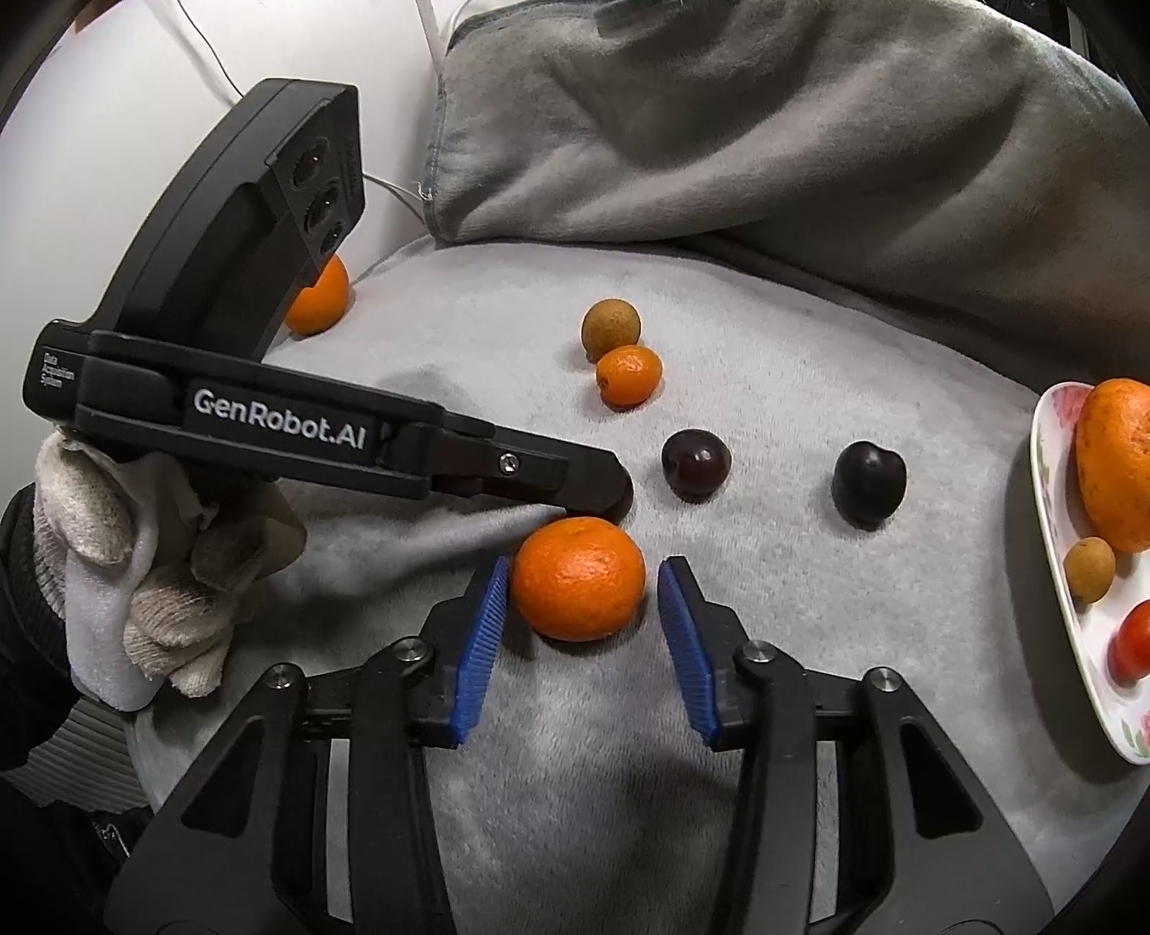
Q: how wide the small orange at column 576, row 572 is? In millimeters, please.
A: ~36mm
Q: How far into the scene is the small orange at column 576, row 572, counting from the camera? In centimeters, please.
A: ~10.9cm
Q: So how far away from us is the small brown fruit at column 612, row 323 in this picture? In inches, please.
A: ~7.4in
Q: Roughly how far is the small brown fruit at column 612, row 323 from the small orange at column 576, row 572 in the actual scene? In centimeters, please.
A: ~11.8cm
